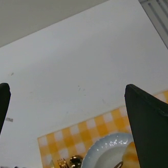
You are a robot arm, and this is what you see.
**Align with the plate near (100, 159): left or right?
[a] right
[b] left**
a

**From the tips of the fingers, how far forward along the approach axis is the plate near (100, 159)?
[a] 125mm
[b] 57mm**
b

